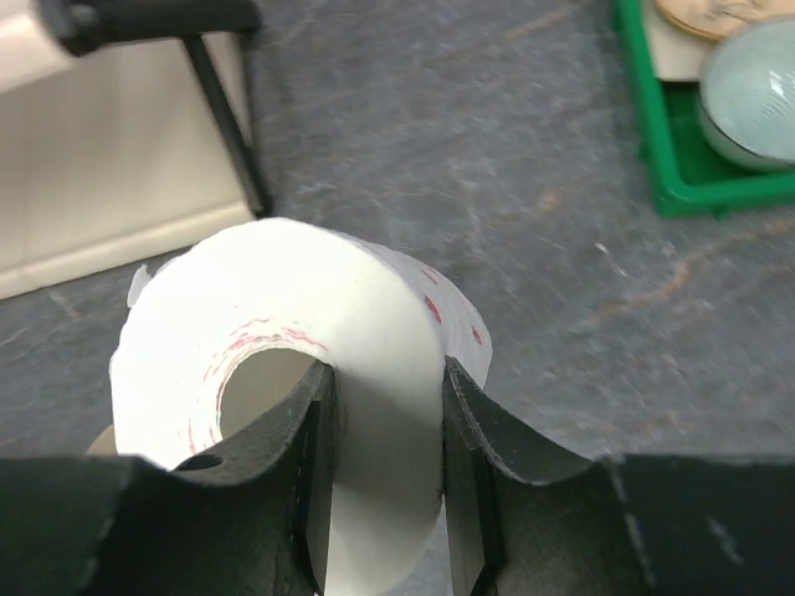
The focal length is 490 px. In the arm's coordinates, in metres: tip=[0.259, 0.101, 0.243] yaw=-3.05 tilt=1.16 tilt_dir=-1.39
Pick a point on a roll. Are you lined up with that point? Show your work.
Roll: pixel (271, 297)
Going straight down, the gripper lands at: (389, 366)
Gap right in the picture ≈ -0.028 m
Gap up in the picture ≈ 0.017 m
Picture right, in the arm's axes = (cos(yaw), sin(yaw)) = (cos(-3.05), sin(-3.05)) = (-0.996, -0.091)
Picture up, in the arm's axes = (-sin(yaw), cos(yaw)) = (0.091, -0.996)
Move = gap right × picture right + gap up × picture up = -0.028 × (-0.996, -0.091) + 0.017 × (0.091, -0.996) = (0.029, -0.014) m
New position = tip + move = (0.259, 0.101) + (0.029, -0.014) = (0.288, 0.087) m
Length of the move = √(0.029² + (-0.014)²) = 0.032 m
Lined up (within 0.02 m)? 0.032 ≥ 0.02, so no
